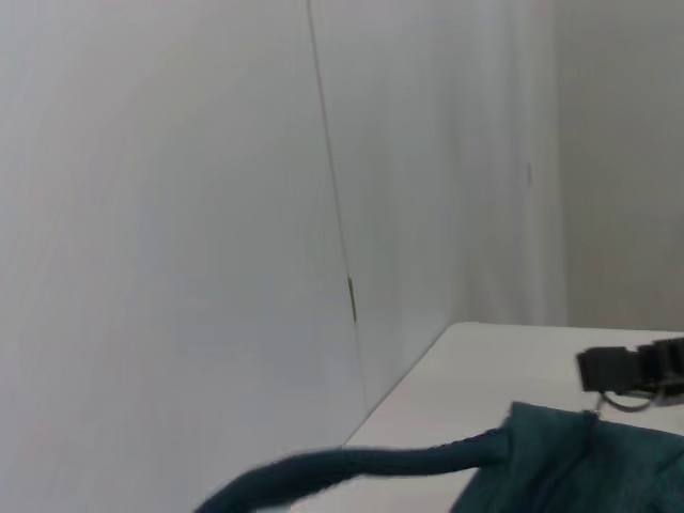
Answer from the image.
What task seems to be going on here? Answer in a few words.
Handling a piece of cloth
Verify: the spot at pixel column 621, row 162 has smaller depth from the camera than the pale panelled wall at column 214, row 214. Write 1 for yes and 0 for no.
0
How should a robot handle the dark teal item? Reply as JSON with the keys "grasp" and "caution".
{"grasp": "pinch a fold or edge of the fabric", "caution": "it is soft and floppy, so move slowly and keep it from snagging"}
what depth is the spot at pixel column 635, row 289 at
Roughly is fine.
Approximately 1.59 m
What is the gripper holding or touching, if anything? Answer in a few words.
Apparently some dark teal fabric
